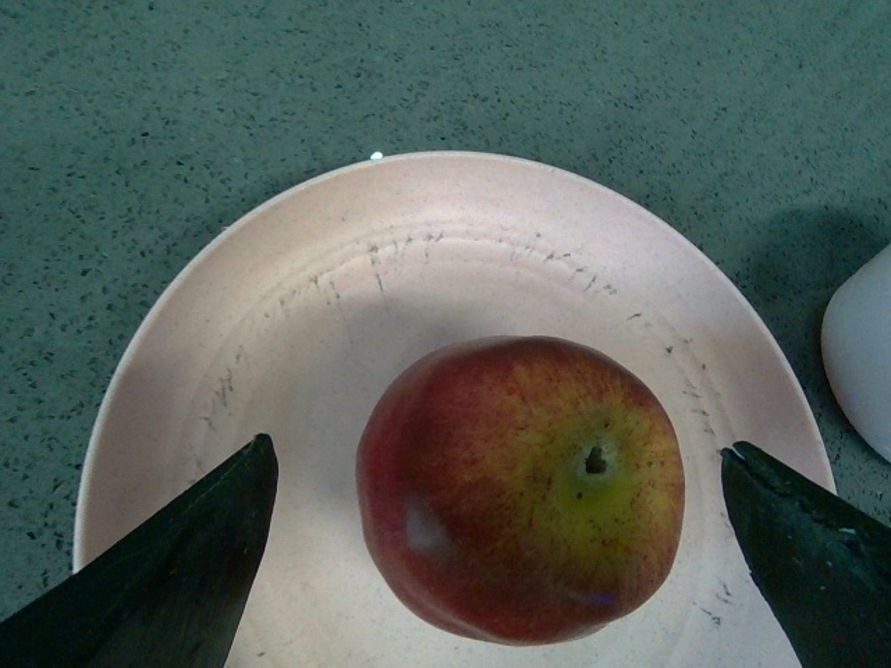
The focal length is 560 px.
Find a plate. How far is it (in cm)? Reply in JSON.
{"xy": [384, 260], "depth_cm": 19.9}
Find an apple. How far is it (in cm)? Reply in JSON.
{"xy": [521, 469], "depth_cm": 10.9}
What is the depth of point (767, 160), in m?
0.275
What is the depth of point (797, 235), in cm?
25.9
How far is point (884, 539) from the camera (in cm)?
7.3
